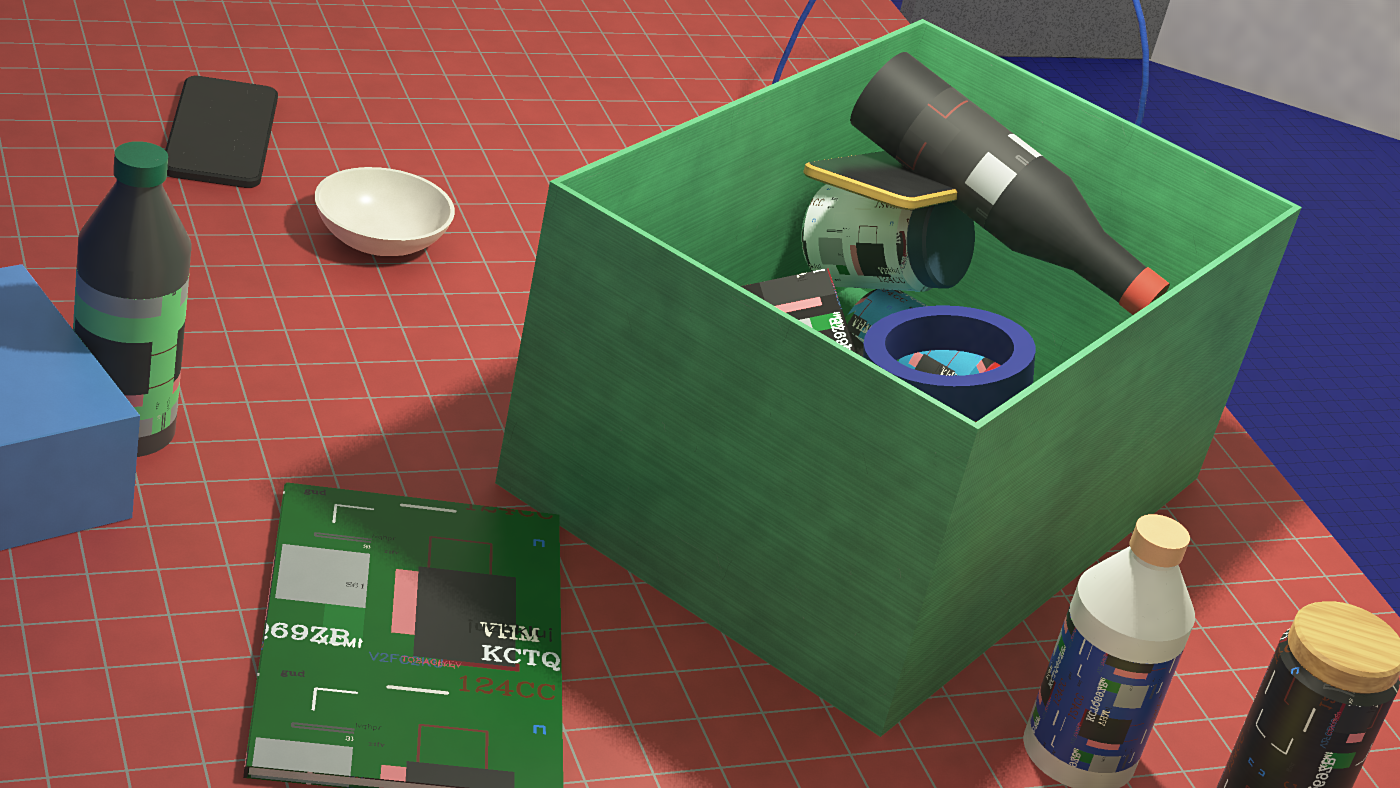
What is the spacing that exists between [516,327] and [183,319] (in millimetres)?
289

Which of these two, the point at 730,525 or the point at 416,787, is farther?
the point at 730,525

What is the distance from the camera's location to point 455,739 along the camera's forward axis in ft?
4.24

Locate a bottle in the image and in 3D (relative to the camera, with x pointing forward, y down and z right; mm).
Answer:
[996, 178], at (1530, -138, 189)

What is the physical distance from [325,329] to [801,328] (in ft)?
1.41

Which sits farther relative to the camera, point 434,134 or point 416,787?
point 434,134

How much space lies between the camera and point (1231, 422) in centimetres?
173.1

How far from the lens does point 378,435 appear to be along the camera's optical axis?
151.9cm

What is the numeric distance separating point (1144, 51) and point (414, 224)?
0.54 m

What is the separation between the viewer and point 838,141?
1646mm

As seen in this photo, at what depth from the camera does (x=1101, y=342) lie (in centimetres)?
135.1

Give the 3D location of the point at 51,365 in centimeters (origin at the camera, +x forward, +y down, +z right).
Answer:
(138.5, -1.6, -37.5)

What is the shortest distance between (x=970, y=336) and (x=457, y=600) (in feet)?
1.14

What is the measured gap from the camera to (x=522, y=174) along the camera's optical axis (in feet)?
6.00

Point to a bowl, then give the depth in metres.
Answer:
(383, 210), 1.734 metres

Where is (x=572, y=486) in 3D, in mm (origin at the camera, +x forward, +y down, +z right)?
(1459, 56, -78)

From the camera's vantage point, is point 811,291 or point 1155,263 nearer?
point 811,291

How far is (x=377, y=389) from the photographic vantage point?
1560 millimetres

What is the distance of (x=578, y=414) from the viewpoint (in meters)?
1.43
